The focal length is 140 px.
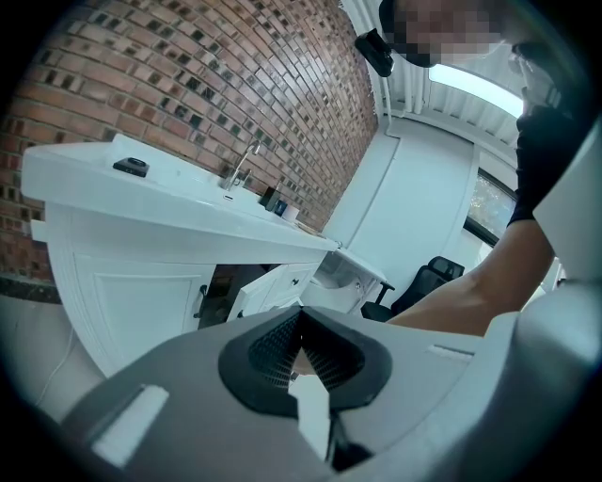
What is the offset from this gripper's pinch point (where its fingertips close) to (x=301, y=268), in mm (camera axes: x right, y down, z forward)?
(-3, 91, 560)

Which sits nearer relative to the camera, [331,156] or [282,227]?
[282,227]

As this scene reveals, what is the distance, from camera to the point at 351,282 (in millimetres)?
1121

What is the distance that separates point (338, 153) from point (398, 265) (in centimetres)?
129.3

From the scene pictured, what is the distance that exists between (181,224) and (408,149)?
2218 mm

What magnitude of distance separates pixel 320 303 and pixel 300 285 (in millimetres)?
482

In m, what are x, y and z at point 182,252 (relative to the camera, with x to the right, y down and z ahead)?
(-0.226, 0.027, 0.228)

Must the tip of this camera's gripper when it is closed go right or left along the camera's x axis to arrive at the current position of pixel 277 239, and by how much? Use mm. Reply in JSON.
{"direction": "left", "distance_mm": 69}

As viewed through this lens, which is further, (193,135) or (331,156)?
(331,156)

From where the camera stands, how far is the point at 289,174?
0.94m

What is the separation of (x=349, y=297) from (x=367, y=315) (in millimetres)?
211

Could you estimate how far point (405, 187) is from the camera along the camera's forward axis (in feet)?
4.46

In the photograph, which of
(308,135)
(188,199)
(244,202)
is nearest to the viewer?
(188,199)

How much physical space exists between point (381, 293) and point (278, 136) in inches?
57.65

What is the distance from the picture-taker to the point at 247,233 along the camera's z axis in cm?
28.3

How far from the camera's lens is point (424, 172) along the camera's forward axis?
1.25 m

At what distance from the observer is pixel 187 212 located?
6.78 inches

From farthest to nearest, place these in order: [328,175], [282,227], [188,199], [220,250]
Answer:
[328,175], [282,227], [220,250], [188,199]

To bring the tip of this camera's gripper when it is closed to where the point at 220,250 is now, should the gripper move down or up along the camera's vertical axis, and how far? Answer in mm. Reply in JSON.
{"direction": "up", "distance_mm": 26}

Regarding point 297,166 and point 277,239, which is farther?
point 297,166

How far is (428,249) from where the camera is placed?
119.1cm

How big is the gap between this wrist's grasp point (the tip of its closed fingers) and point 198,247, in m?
0.26

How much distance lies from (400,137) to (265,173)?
1.87 m

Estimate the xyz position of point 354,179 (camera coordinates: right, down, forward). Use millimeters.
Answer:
(688, -762, 1687)

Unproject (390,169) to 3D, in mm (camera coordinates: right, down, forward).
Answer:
(1092, -832, 1456)

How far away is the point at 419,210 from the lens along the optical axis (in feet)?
4.16

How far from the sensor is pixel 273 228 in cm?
33.5
